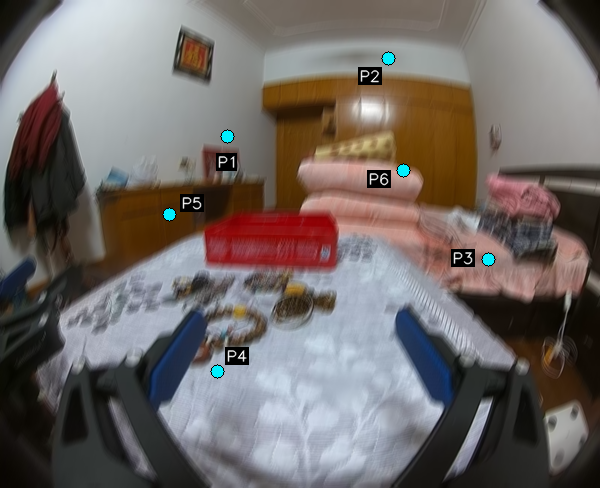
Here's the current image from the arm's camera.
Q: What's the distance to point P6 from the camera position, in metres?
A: 1.05 metres.
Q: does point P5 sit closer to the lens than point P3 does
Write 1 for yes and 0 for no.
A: 0
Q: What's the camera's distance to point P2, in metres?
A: Looks like 2.64 metres.
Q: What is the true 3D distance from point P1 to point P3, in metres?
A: Just about 3.22 metres.
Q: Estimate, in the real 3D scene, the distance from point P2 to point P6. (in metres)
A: Roughly 3.26 metres.
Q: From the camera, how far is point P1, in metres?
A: Depth: 2.86 metres.
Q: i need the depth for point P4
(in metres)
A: Point P4 sits about 0.16 metres away.
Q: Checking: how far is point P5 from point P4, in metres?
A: Straight line: 1.86 metres.
